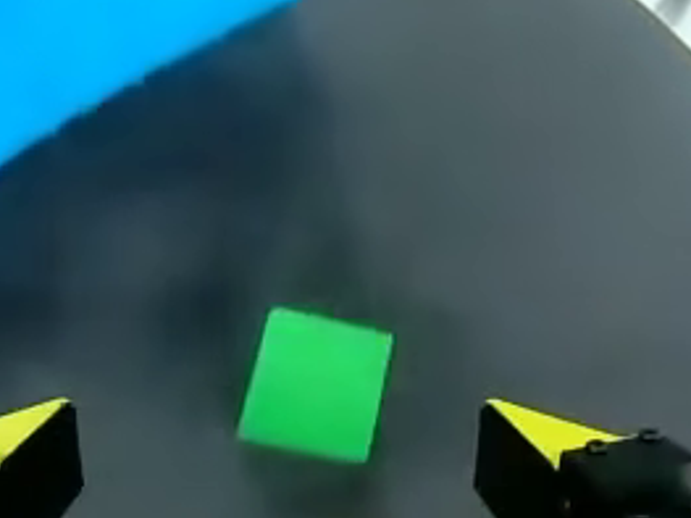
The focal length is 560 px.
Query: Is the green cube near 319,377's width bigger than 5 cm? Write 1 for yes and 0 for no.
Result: 0
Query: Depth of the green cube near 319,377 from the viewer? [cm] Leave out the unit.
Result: 11.6
